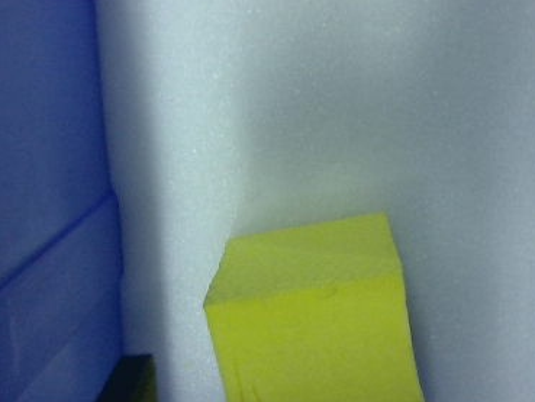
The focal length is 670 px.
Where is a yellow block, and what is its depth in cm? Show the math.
Position in the image: (321, 351)
Endpoints: (221, 375), (411, 339)
Size in pixels = sqrt((411 - 221)^2 + (375 - 339)^2) = 193 px
True size ≈ 5.4 cm
Distance = focal length * true size / size in pixels = 670 * 5.4 / 193 = 18.7 cm
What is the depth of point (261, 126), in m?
0.233
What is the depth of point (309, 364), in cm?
18.6
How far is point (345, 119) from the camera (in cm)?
23.1
